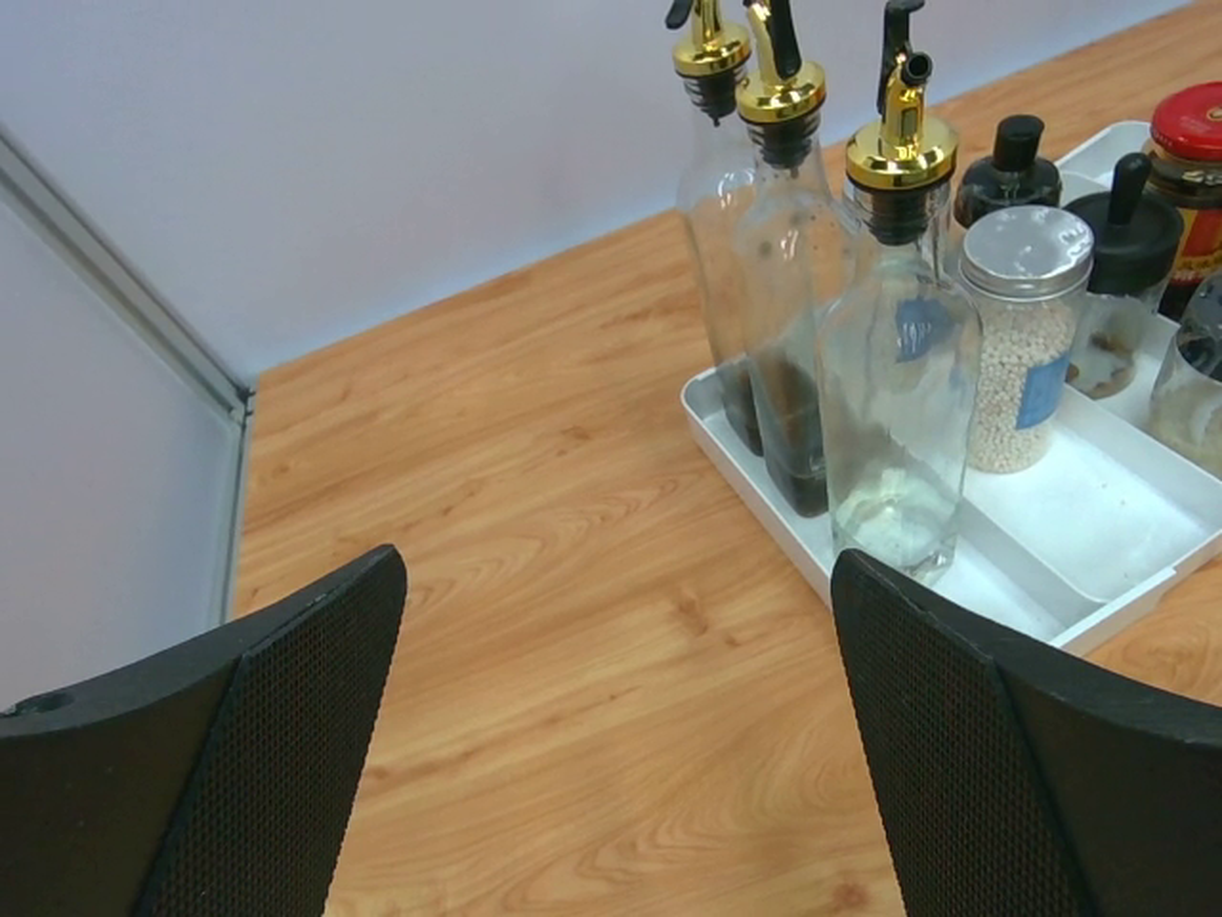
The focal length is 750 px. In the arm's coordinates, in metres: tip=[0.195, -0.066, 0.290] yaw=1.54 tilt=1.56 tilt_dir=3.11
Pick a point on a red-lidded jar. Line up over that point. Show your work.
Red-lidded jar: pixel (1186, 132)
Where the gripper would land: (778, 871)
Offset right in the picture ≈ 0.274 m
Offset up in the picture ≈ 0.309 m
Picture right, in the arm's axes = (cos(yaw), sin(yaw)) = (cos(1.54), sin(1.54)) = (0.031, 1.000)
Picture up, in the arm's axes = (-sin(yaw), cos(yaw)) = (-1.000, 0.031)
Move = offset right · picture right + offset up · picture up = 0.274 · (0.031, 1.000) + 0.309 · (-1.000, 0.031) = (-0.301, 0.284) m
Goal = tip + move = (0.195, -0.066) + (-0.301, 0.284) = (-0.106, 0.218) m
Length of the move = √((-0.301)² + 0.284²) = 0.414 m
Lined up to begin with (within 0.02 m)? 0.414 ≥ 0.02, so no
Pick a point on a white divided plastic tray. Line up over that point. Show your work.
White divided plastic tray: pixel (1075, 543)
Where the gripper would land: (778, 871)
Offset right in the picture ≈ 0.185 m
Offset up in the picture ≈ 0.152 m
Picture right, in the arm's axes = (cos(yaw), sin(yaw)) = (cos(1.54), sin(1.54)) = (0.031, 1.000)
Picture up, in the arm's axes = (-sin(yaw), cos(yaw)) = (-1.000, 0.031)
Move = offset right · picture right + offset up · picture up = 0.185 · (0.031, 1.000) + 0.152 · (-1.000, 0.031) = (-0.146, 0.190) m
Goal = tip + move = (0.195, -0.066) + (-0.146, 0.190) = (0.049, 0.124) m
Length of the move = √((-0.146)² + 0.190²) = 0.240 m
Lined up to begin with (within 0.02 m)? 0.240 ≥ 0.02, so no
